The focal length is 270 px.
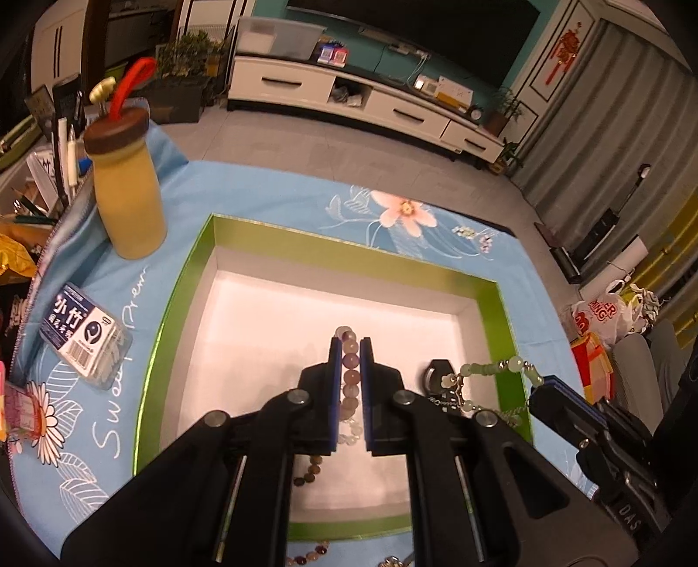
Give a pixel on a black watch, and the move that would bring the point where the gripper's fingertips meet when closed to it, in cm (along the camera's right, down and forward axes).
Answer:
[436,375], offset (7.9, 5.4, 8.9)

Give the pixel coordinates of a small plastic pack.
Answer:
(85,336)

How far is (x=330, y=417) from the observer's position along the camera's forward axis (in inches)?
2.89

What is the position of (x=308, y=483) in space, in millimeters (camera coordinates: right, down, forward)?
(-30, 154, 155)

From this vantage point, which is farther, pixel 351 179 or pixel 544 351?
pixel 351 179

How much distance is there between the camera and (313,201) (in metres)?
0.335

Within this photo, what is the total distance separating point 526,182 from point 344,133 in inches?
73.07

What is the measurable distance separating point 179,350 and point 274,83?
158.7 cm

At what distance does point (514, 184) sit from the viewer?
2.252m

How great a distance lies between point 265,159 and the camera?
1.127 metres

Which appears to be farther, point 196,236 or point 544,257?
point 544,257

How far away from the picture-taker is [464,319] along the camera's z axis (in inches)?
11.16

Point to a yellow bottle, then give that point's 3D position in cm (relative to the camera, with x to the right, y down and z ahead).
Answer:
(129,192), at (-18.4, -7.1, 16.0)

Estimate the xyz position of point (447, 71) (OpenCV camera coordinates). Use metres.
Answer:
(0.727, -1.516, 1.452)

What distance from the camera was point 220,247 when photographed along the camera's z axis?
208mm

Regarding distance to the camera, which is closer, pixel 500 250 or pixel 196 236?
pixel 196 236

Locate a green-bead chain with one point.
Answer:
(484,370)

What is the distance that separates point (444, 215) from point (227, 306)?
362 millimetres

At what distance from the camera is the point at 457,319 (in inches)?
11.59

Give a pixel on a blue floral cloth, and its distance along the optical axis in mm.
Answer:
(271, 192), 317 mm

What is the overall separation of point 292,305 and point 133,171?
18.9cm

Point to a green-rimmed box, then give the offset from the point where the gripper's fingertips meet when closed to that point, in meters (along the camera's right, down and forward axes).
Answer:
[342,257], offset (-0.005, -0.051, 0.087)

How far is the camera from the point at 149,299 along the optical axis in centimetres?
19.3
